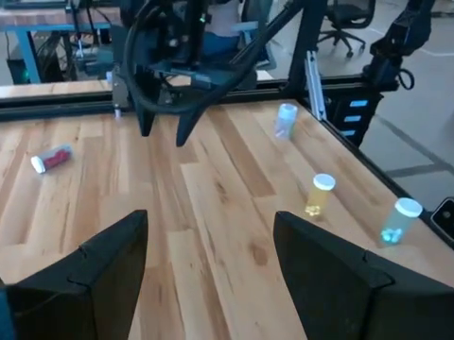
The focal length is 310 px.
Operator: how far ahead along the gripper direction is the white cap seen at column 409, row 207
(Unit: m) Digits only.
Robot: 0.236
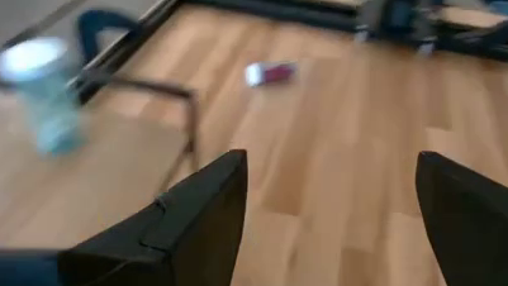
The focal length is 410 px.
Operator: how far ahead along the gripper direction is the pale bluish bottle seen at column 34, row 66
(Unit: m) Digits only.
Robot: 0.100
